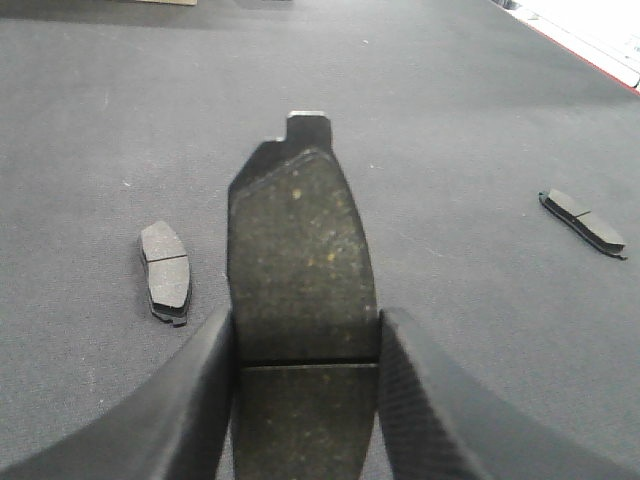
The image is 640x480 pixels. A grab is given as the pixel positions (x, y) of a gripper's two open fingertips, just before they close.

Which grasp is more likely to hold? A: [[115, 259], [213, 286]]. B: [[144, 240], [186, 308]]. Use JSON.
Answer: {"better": "A", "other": "too_narrow"}

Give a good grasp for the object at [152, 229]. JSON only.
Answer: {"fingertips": [[131, 276], [200, 264]]}

